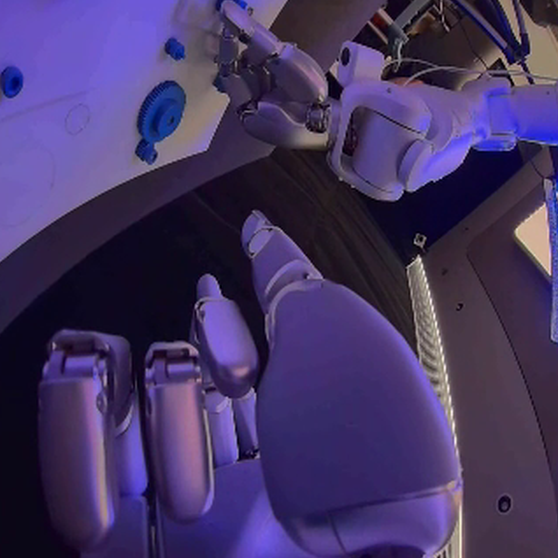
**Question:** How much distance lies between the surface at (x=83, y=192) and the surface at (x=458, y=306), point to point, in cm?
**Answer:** 250.8cm

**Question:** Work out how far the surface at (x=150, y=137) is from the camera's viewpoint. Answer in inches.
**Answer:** 9.0in

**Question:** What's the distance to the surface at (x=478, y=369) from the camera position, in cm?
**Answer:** 131.2cm

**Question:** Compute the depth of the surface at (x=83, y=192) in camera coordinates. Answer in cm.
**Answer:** 19.5cm

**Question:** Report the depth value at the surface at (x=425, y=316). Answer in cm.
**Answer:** 213.3cm

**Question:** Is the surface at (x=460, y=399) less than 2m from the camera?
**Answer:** Yep

